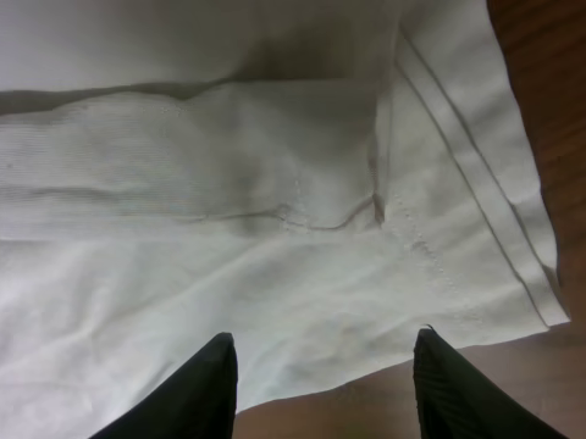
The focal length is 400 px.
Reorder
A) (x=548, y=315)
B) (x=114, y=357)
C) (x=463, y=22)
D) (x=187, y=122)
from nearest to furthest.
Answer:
(x=463, y=22) → (x=187, y=122) → (x=548, y=315) → (x=114, y=357)

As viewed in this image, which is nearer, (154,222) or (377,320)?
(154,222)

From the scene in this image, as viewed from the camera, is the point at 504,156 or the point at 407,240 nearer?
the point at 504,156

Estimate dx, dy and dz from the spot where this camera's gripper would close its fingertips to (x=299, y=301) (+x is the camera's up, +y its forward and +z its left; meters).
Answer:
(0.004, 0.052, 0.004)

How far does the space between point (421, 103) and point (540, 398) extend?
0.155 metres

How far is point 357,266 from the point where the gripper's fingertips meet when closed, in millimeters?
46

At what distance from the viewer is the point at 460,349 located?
6.18 inches

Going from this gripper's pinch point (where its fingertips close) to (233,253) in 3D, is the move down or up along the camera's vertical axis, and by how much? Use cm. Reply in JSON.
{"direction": "up", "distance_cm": 2.3}

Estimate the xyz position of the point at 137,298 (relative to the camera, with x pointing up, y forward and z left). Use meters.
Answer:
(-0.029, 0.152, 0.058)

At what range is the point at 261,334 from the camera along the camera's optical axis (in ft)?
0.523

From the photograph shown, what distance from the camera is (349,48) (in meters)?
0.094

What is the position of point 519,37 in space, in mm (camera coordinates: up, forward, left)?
(43, 88, -53)

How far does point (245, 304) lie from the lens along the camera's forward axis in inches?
5.88

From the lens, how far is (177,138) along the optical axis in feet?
0.364

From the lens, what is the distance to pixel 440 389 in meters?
0.074

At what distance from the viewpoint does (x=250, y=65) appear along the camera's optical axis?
9.8cm

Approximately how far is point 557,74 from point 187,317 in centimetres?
14.4

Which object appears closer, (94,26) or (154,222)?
(94,26)

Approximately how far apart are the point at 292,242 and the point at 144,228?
0.151ft

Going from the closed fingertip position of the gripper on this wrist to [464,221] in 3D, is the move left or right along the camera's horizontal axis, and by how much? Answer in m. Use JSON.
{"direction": "right", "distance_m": 0.046}

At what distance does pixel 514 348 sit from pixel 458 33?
0.413ft

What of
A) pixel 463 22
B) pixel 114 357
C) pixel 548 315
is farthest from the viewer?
pixel 114 357

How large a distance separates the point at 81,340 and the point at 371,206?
0.438 ft

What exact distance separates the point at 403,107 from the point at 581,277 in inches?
3.56

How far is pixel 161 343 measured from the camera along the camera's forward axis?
0.548 feet

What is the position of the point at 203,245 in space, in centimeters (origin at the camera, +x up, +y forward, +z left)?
(-0.9, 13.1, 2.9)

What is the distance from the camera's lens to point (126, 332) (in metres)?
0.164
